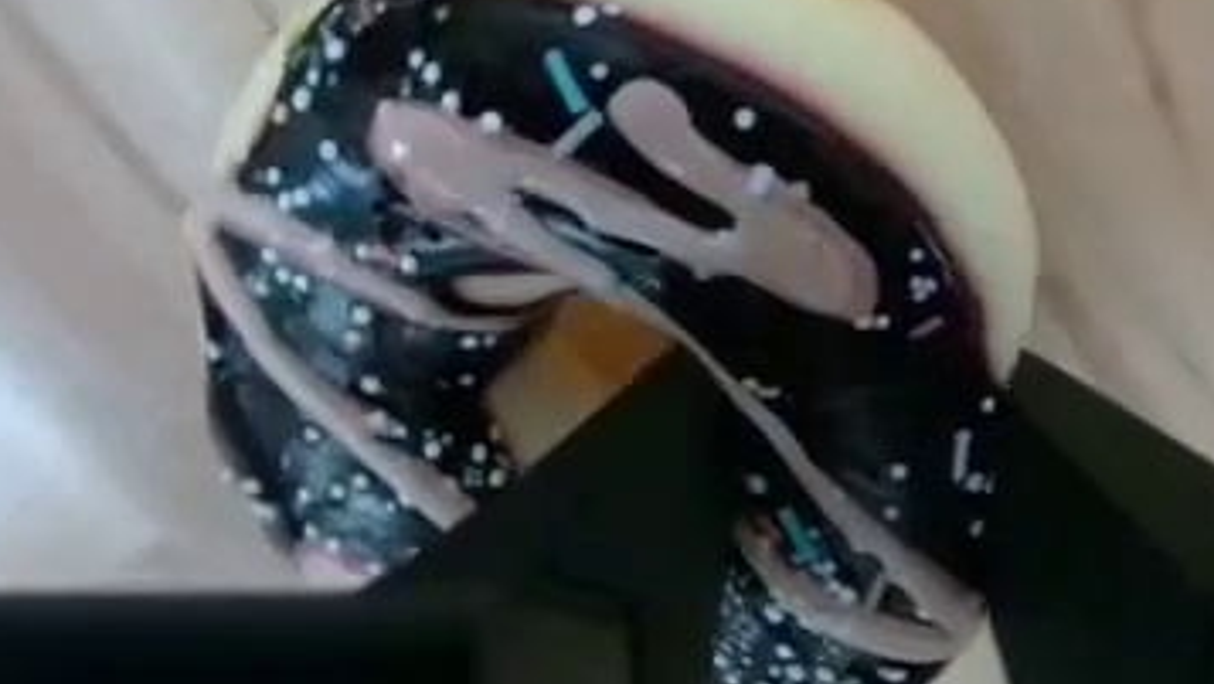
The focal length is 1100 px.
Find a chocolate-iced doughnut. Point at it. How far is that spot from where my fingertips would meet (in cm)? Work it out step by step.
Where the fingertips would meet: pixel (849, 376), depth ≈ 10.9 cm
Chocolate-iced doughnut: pixel (610, 107), depth ≈ 8.5 cm
Forward = object depth − fingertip depth = 8.5 − 10.9 = -2.4 cm
Right of the fingertips ≈ -2.1 cm
Down from the fingertips ≈ -2.5 cm
Distance = √(forward² + right² + down²) = √((-2.4)² + (-2.1)² + (-2.5)²) = 4.1 cm
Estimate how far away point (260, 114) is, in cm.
9.4
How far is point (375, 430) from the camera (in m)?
0.098
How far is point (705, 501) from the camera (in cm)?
8.2
